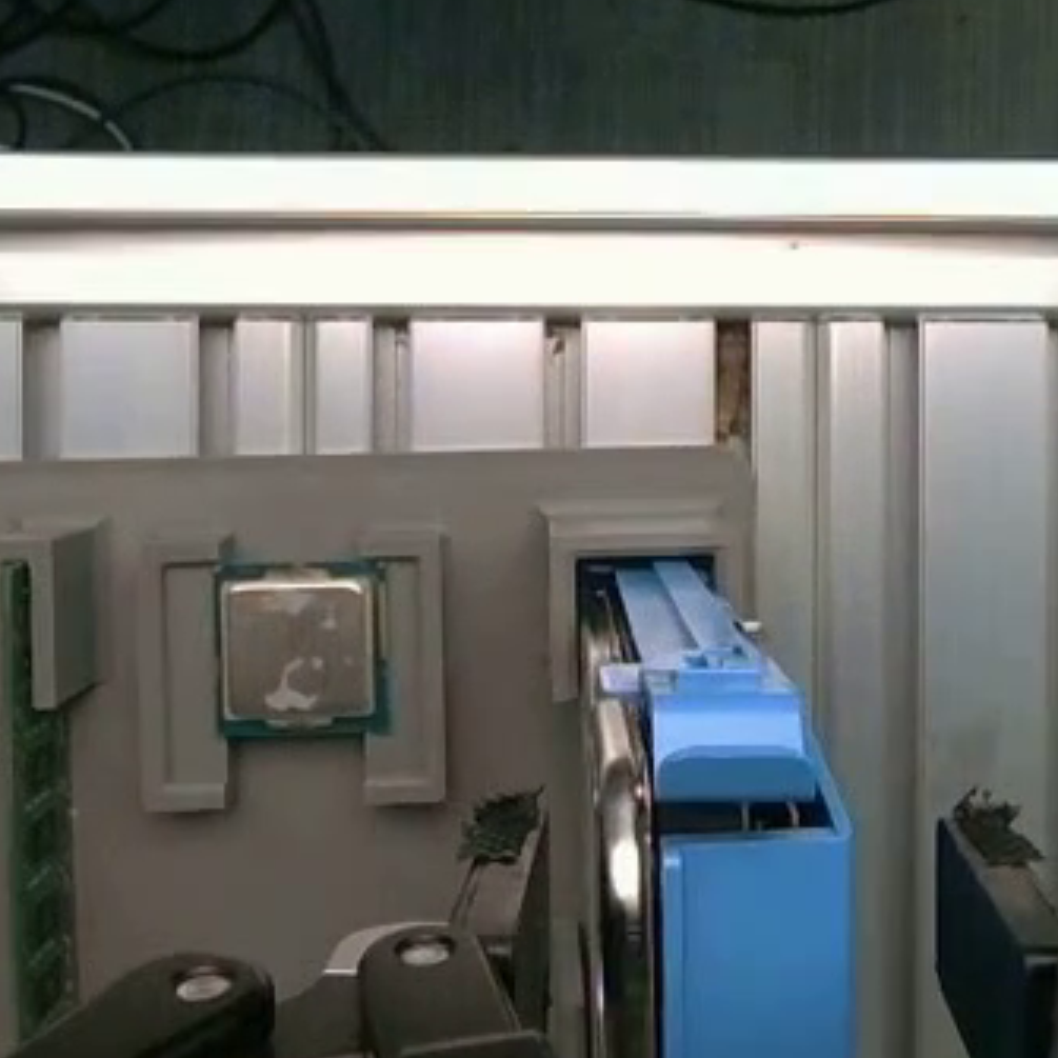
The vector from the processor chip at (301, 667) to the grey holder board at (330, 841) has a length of 0.043 m.
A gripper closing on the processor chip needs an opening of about 0.033 m.
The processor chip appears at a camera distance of 0.264 m.
